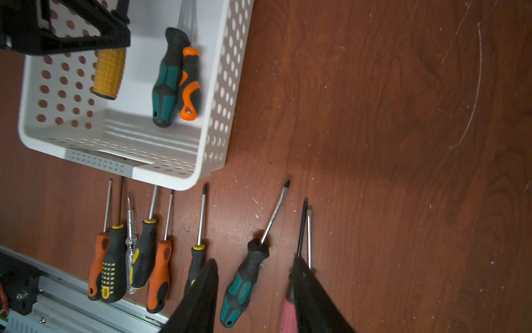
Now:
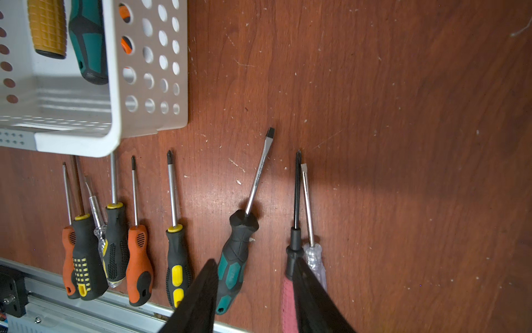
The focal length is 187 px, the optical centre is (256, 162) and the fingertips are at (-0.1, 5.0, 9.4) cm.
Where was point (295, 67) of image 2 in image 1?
[309, 140]
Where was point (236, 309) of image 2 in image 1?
[239, 326]
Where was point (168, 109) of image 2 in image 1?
[217, 157]
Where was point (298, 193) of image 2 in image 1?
[303, 231]
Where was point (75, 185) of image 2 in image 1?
[117, 198]
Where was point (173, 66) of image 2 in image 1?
[225, 128]
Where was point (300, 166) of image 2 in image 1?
[306, 211]
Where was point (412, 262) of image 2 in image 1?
[385, 299]
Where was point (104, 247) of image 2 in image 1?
[132, 256]
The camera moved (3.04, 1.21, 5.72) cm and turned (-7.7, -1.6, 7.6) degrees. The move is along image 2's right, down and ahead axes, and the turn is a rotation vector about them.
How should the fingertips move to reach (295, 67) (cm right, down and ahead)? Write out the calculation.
Same point in image 1: (309, 140)
Lens distortion: small, but non-square pixels can throw off triangulation
Depth by eye ≈ 15.3 cm
Right of the camera ≈ 3.2 cm
Down from the camera ≈ -7.3 cm
From the fingertips = (right, down, depth) - fingertips = (3.2, -7.3, 15.3) - (-0.1, 5.0, 9.4) = (3.3, -12.3, 5.9) cm
Is that point where the fingertips would close? no
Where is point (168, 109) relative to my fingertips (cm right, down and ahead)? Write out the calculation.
Same point in image 1: (217, 157)
Lens distortion: small
Without the rotation = (217, 157) rotated by (7.7, 1.6, -7.6) degrees = (220, 137)
Shift in x = 220 - 168 = 52 px
Pixels from centre = 220 - 256 = -36 px
Depth = (focal length * move right - pixels from centre * move ahead) / shift = (187 * 3.04 - (-36) * 5.72) / 52 = (568.48 - (-205.92)) / 52 = 774.4 / 52 = 14.9 cm
Right of the camera ≈ -7.0 cm
Down from the camera ≈ -3.9 cm
From the fingertips = (right, down, depth) - fingertips = (-7.0, -3.9, 14.9) - (-0.1, 5.0, 9.4) = (-6.9, -8.9, 5.5) cm
Is that point where the fingertips would close? no
